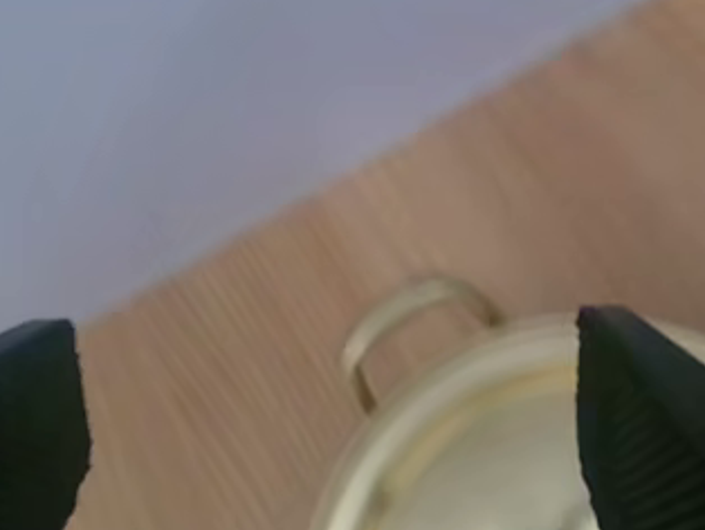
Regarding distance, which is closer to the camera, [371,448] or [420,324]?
[371,448]

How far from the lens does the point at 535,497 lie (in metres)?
0.26

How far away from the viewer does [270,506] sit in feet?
1.13

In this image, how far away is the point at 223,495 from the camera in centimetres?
35.1

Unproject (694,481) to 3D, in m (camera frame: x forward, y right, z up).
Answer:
(0.079, 0.031, -0.020)

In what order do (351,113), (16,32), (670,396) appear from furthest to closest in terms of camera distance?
(351,113), (16,32), (670,396)

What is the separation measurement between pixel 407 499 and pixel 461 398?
0.107ft

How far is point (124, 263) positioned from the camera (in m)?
0.37

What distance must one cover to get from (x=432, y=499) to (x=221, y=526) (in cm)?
11.6

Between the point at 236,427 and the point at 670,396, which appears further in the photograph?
the point at 236,427

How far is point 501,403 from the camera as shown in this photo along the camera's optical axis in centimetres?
26.6

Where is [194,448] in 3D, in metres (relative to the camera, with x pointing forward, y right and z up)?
(0.360, -0.061, -0.071)

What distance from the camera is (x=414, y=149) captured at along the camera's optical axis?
385 mm

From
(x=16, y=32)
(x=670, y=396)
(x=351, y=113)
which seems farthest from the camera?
(x=351, y=113)

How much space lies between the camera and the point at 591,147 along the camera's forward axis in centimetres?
36.6

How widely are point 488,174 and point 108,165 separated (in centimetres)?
15.6

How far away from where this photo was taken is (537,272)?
1.156 feet

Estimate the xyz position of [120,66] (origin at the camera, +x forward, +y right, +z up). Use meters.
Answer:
(0.275, -0.072, 0.062)

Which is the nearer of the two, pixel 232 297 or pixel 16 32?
pixel 16 32

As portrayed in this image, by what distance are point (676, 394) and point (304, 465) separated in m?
0.27

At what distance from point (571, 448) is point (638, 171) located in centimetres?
14.7

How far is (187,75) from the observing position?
29.2 cm

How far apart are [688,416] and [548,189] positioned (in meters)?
0.29
